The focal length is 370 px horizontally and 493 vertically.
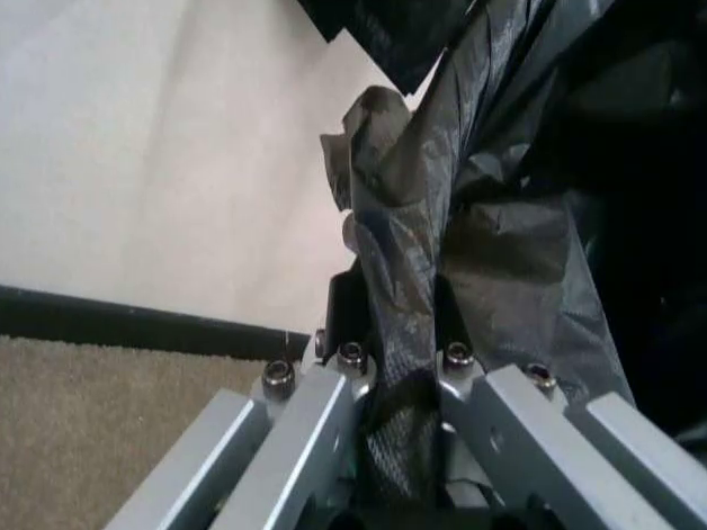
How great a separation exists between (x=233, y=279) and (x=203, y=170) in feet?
0.461

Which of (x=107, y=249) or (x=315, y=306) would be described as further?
(x=315, y=306)

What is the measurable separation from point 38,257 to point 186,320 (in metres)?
0.172

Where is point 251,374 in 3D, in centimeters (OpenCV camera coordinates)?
(-16.2, 13.1, 57.7)

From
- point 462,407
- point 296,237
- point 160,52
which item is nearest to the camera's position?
point 462,407

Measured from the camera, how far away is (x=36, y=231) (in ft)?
1.159

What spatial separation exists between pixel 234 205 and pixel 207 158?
0.059 meters

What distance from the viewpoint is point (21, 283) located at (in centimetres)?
37.3

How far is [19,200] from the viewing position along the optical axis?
333 mm

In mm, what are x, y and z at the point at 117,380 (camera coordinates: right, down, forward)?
(-291, 107, 443)

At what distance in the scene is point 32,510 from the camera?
13.10 inches

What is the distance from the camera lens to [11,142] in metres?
0.307

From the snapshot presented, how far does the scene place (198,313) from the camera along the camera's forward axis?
50.6 cm

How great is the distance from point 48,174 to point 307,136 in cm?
25.4

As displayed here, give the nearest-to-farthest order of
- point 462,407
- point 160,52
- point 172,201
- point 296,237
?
1. point 462,407
2. point 160,52
3. point 172,201
4. point 296,237

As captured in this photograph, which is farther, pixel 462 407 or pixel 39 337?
pixel 39 337

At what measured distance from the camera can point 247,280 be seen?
0.513 m

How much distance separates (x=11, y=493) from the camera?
0.331m

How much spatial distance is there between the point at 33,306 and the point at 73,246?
71 mm

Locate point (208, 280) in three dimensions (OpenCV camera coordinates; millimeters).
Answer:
(-193, 16, 483)

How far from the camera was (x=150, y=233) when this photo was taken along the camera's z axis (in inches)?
16.13

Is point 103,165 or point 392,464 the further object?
point 103,165

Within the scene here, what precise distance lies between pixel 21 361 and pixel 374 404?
47.3cm
